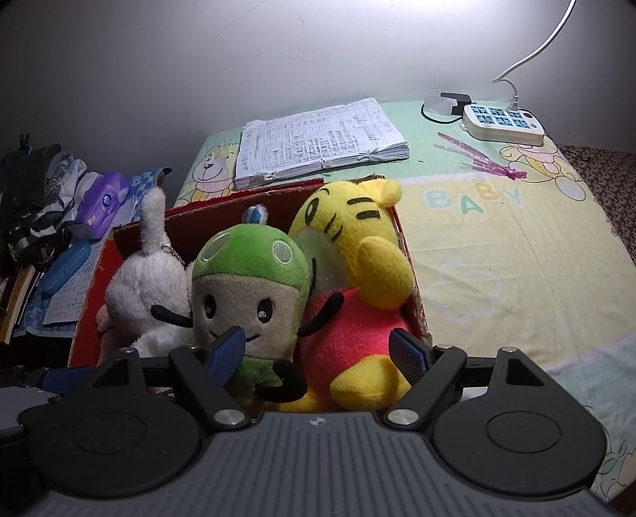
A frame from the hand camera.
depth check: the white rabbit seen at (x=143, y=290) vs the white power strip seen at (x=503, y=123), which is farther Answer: The white power strip
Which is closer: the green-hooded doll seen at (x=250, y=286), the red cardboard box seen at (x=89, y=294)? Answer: The green-hooded doll
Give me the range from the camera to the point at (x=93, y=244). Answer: About 484 mm
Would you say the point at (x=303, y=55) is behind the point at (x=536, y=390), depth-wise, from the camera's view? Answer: Yep
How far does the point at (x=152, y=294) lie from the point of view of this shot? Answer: About 186 mm
